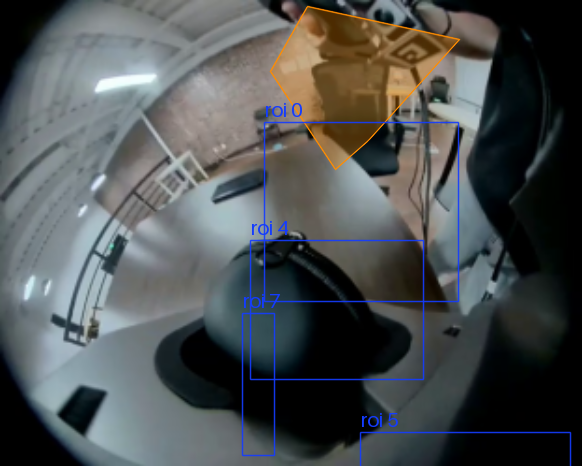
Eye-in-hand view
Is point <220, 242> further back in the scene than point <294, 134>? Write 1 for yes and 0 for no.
0
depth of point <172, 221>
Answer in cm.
The z-distance from the camera to point <172, 221> is 38.2 centimeters.
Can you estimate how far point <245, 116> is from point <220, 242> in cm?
In the real scene, point <220, 242> and point <245, 116> are separated by 350.4 centimeters, point to point.
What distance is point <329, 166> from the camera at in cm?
Along the camera's viewing axis, point <329, 166> is 28.5 centimeters out.
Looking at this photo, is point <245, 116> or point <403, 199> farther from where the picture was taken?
Between point <245, 116> and point <403, 199>, the object deeper in the scene is point <245, 116>.
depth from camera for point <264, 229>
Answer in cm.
Point <264, 229> is at a depth of 22.6 centimeters.
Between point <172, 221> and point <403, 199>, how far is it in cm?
Point <403, 199> and point <172, 221> sit about 151.1 centimeters from each other.
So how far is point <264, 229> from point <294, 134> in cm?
From point <264, 229> to point <294, 134> it is 336.6 centimeters.
